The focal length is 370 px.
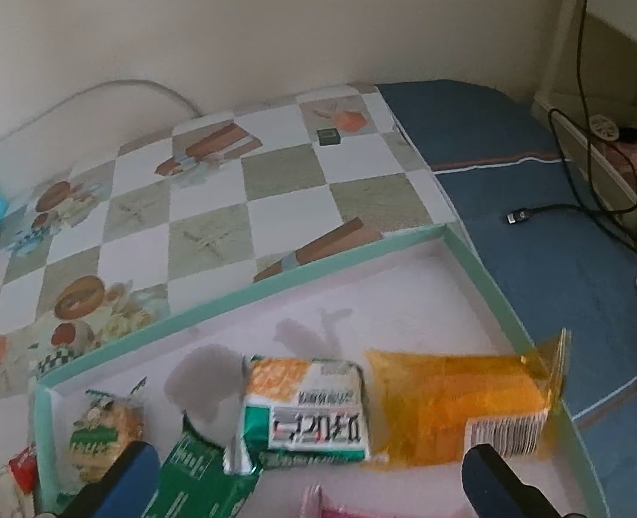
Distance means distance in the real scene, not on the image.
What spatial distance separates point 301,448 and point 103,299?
196mm

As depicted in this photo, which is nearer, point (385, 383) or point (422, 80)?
point (385, 383)

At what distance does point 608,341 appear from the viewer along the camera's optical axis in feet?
0.68

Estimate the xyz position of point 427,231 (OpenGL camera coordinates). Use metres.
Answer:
(0.071, 0.020, -0.232)

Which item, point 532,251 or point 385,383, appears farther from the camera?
point 532,251

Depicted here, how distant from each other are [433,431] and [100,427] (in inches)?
6.92

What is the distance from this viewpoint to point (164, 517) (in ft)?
0.44

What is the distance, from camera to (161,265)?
0.26 metres

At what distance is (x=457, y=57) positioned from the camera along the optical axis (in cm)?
39.2

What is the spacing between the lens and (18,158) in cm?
32.2

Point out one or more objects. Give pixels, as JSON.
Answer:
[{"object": "black cable", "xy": [569, 203]}]

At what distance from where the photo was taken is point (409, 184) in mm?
295

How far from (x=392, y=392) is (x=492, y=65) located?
0.45m

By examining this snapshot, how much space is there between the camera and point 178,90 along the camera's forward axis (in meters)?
0.35

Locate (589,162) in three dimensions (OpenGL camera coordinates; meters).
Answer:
(0.282, 0.120, -0.301)

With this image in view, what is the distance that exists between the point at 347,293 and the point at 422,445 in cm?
11.1

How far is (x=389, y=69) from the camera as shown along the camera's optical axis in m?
0.40

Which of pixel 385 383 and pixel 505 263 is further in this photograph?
pixel 505 263
